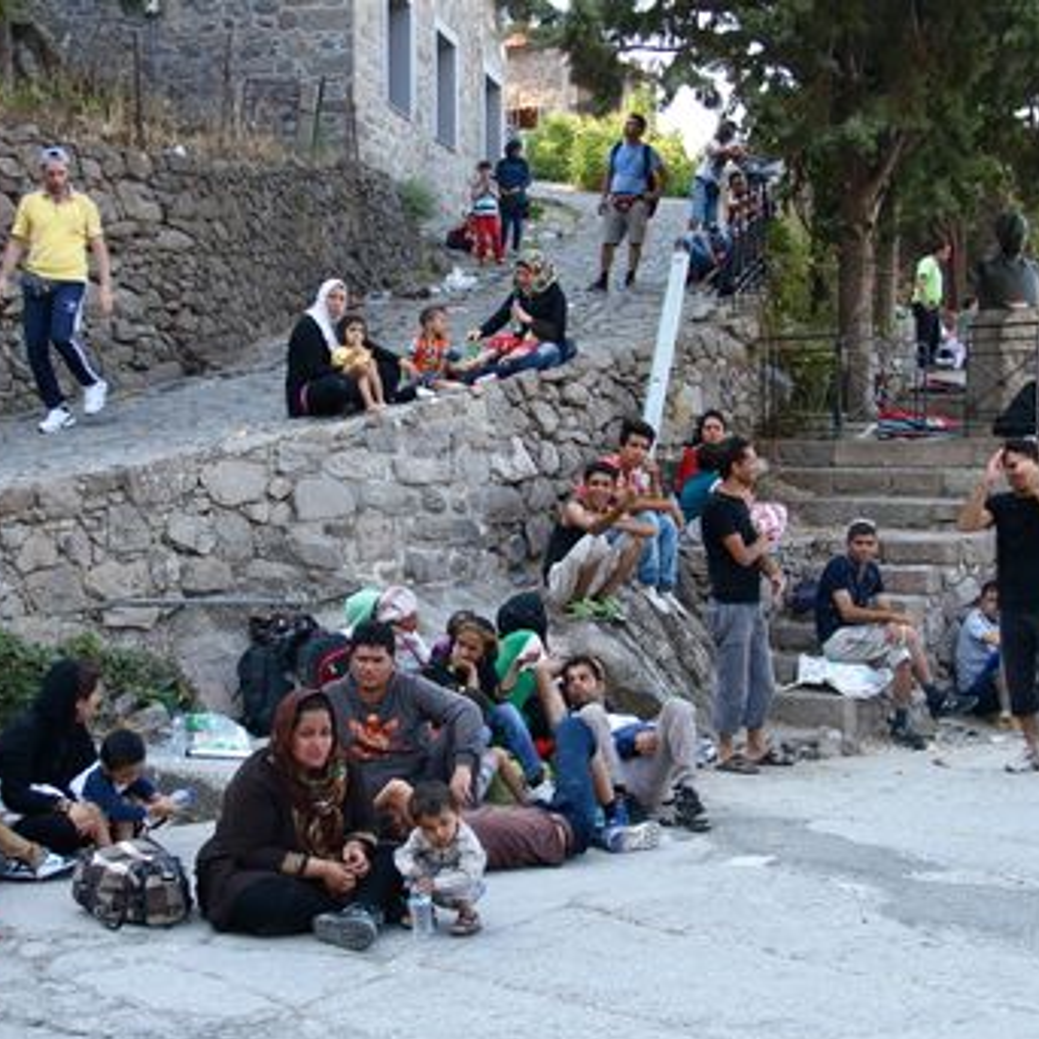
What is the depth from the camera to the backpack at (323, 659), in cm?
874.2
